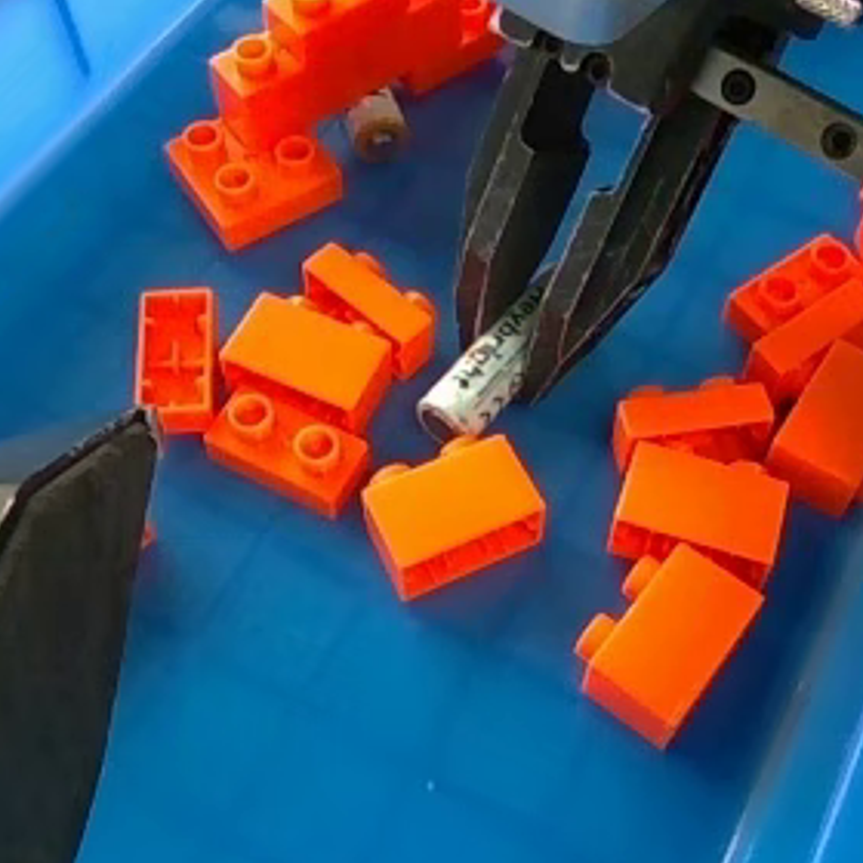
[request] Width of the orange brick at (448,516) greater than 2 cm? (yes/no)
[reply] Yes
